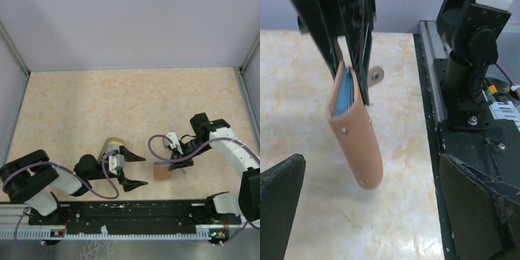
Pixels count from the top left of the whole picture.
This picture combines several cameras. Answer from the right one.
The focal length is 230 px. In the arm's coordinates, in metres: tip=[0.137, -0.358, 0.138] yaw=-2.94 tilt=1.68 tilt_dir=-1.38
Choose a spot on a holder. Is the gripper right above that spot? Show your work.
Holder: at (354, 130)
Where the gripper would land: (378, 239)
Offset right in the image ≈ -0.013 m
Offset up in the image ≈ 0.034 m
Image right, in the arm's axes = (cos(yaw), sin(yaw)) = (cos(-2.94), sin(-2.94)) = (-0.980, -0.200)
Image up, in the arm's axes = (-sin(yaw), cos(yaw)) = (0.200, -0.980)
Move = offset right × image right + offset up × image up = -0.013 × (-0.980, -0.200) + 0.034 × (0.200, -0.980) = (0.020, -0.031) m
Goal = tip + move = (0.137, -0.358) + (0.020, -0.031) = (0.157, -0.389) m
Distance to move = √(0.020² + (-0.031)²) = 0.037 m
Lined up (within 0.02 m)? 0.037 ≥ 0.02, so no
